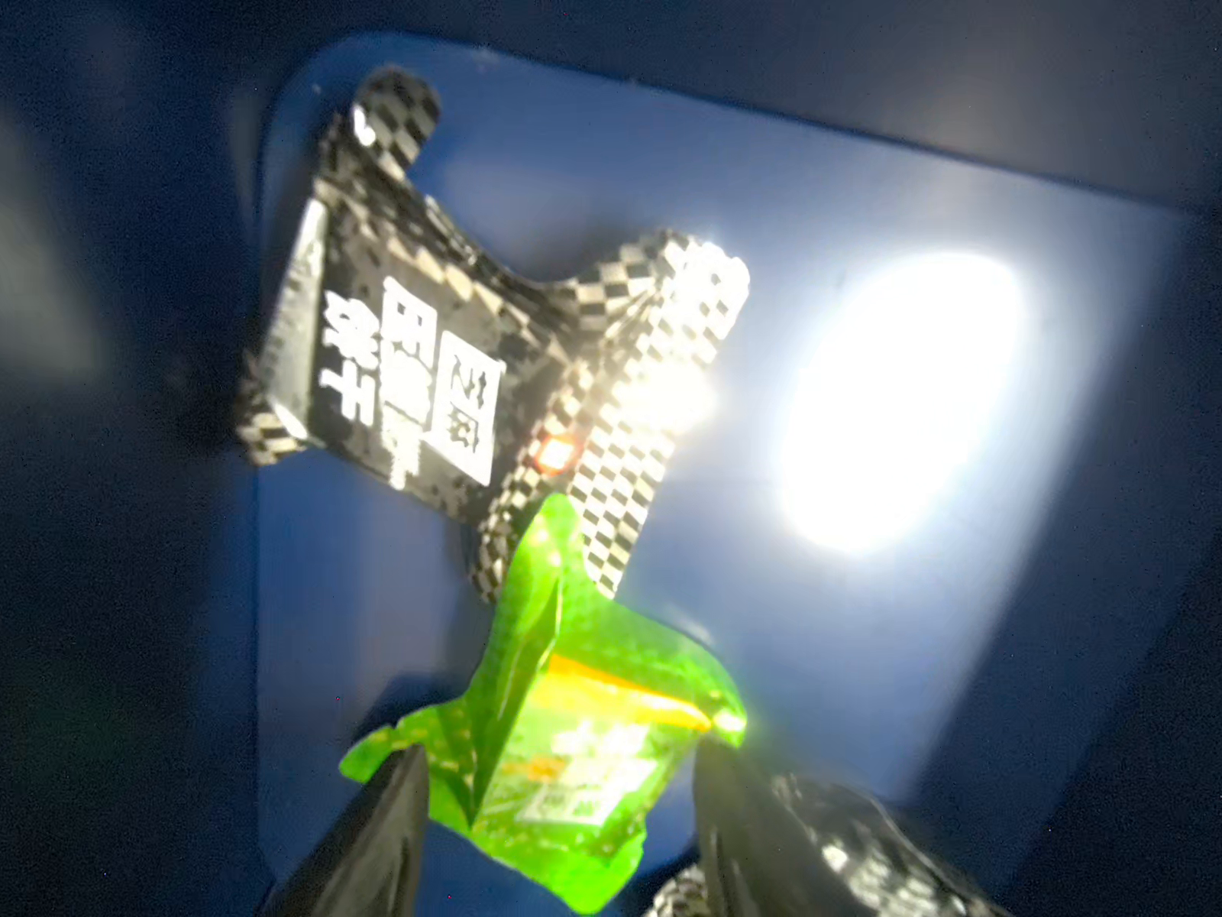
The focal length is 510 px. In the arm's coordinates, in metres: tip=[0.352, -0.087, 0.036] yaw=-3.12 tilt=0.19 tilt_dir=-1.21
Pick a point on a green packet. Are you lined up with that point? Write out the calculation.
Green packet: at (557, 739)
Going straight down, the gripper lands at: (568, 757)
Gap right in the picture ≈ -0.002 m
Gap up in the picture ≈ 0.007 m
Picture right, in the arm's axes = (cos(yaw), sin(yaw)) = (cos(-3.12), sin(-3.12)) = (-1.000, -0.022)
Picture up, in the arm's axes = (-sin(yaw), cos(yaw)) = (0.022, -1.000)
Move = gap right × picture right + gap up × picture up = -0.002 × (-1.000, -0.022) + 0.007 × (0.022, -1.000) = (0.002, -0.007) m
Target = tip + move = (0.352, -0.087) + (0.002, -0.007) = (0.354, -0.094) m
Length of the move = √(0.002² + (-0.007)²) = 0.007 m
Lined up (within 0.02 m)? 0.007 < 0.02, so yes
